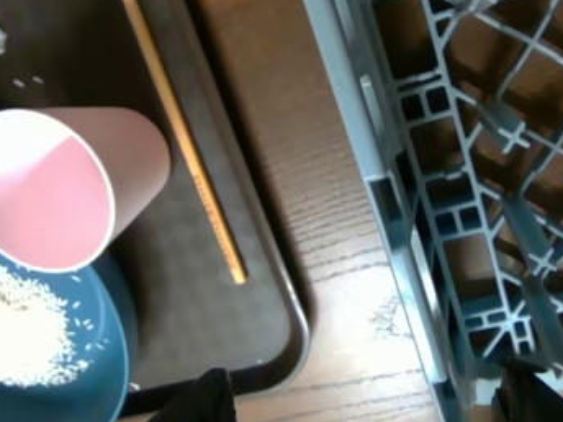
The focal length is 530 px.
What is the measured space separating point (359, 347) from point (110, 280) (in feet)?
0.520

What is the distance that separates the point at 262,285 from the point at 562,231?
0.181 m

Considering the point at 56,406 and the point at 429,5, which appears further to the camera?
the point at 56,406

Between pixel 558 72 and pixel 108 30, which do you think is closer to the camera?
pixel 558 72

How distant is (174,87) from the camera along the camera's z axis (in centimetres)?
31.3

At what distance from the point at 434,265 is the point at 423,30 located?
0.121 m

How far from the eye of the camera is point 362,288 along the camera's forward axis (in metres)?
0.328

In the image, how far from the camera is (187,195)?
1.094ft

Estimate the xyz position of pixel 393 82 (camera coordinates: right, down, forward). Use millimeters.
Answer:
(58, -66, 270)

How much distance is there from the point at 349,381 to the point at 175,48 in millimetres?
235

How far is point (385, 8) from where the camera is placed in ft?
0.877

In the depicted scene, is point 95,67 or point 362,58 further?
point 95,67

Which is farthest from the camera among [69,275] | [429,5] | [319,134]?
[69,275]

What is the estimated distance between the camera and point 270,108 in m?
0.306

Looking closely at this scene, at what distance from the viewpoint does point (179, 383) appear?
1.258ft

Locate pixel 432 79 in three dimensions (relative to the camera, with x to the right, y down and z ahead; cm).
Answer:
(7.8, -6.8, 26.5)

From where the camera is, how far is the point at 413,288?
0.211 metres

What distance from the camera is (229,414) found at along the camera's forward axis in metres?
0.094

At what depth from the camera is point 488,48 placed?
26.3 centimetres

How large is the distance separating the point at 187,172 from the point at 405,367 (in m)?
0.185

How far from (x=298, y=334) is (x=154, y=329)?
0.100 metres

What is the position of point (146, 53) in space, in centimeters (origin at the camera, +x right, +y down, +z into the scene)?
(-7.3, -8.8, 30.8)

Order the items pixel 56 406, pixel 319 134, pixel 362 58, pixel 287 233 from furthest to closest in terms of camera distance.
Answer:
1. pixel 56 406
2. pixel 287 233
3. pixel 319 134
4. pixel 362 58
